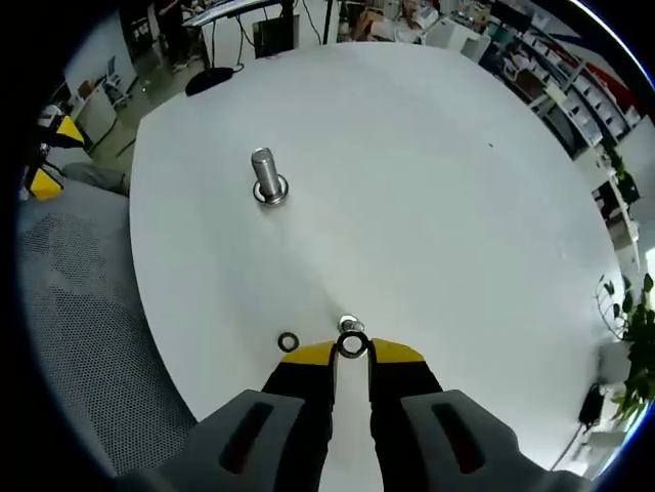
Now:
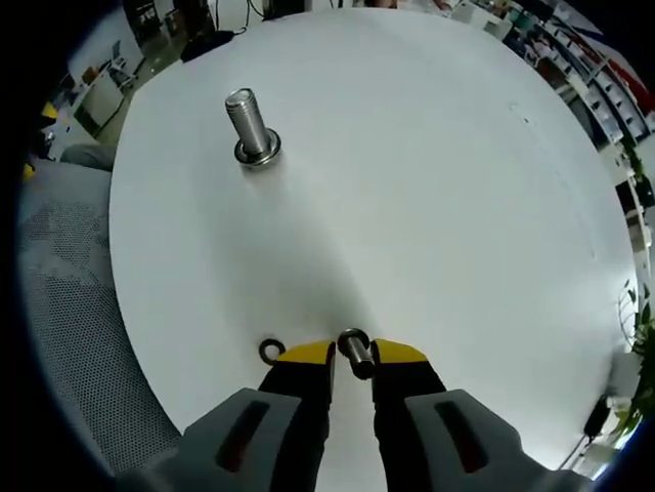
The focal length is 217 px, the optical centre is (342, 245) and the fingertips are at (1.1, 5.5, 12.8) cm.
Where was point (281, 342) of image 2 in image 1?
[296, 335]
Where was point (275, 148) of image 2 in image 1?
[285, 190]
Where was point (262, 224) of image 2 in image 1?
[277, 250]
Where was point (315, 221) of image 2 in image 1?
[318, 247]
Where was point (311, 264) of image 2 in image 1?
[316, 279]
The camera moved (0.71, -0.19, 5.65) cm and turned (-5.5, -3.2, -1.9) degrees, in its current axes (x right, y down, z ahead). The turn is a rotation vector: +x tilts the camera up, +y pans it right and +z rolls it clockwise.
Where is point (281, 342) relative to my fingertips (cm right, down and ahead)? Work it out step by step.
Same point in image 1: (296, 335)
Lens distortion: small
Without the rotation = (296, 335) rotated by (5.5, 3.2, 1.9) degrees = (307, 309)
Disparity in y = 309 - 342 = -33 px
Pixels from centre = 309 - 245 = 64 px
Depth = (focal length * move down - pixels from centre * move ahead) / disparity = (217 * (-0.19) - 64 * 5.65) / (-33) = (-41.23 - 361.6) / (-33) = -402.83 / (-33) = 12.2 cm
Right of the camera ≈ -3.8 cm
Down from the camera ≈ 6.0 cm
From the fingertips = (right, down, depth) - fingertips = (-3.8, 6.0, 12.2) - (1.1, 5.5, 12.8) = (-4.9, 0.5, -0.6) cm
Between the fingers? maybe
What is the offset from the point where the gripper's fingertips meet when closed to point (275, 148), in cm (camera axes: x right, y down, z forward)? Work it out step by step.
Same point in image 1: (285, 190)
Lens distortion: too large to triangulate
Estimated depth ≈ 14.6 cm
Right of the camera ≈ -5.0 cm
Down from the camera ≈ -7.4 cm
From the fingertips = (right, down, depth) - fingertips = (-5.0, -7.4, 14.6) - (1.1, 5.5, 12.8) = (-6.1, -12.9, 1.8) cm
Between the fingers? no
